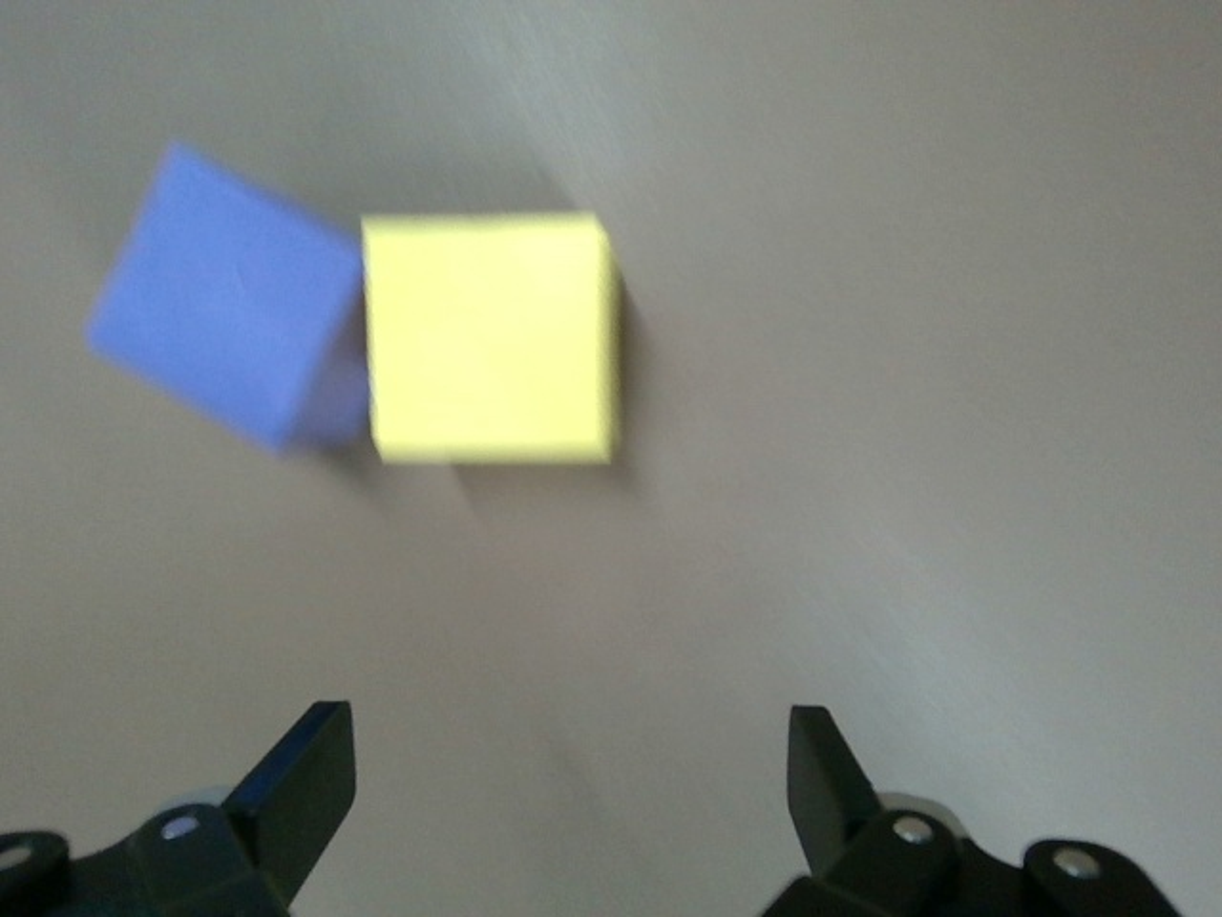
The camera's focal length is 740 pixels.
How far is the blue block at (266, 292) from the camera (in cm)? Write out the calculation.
Actual size ≈ 6.2 cm
Opposite edges: (204, 412), (307, 214)
Size in the image = √((307 - 204)² + (412 - 214)²) = 223 px
Depth = focal length × actual size / size in the image = 740 × 6.2 / 223 = 20.6 cm
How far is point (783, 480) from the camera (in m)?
0.259
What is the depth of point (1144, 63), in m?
0.234
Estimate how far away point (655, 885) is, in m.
0.285
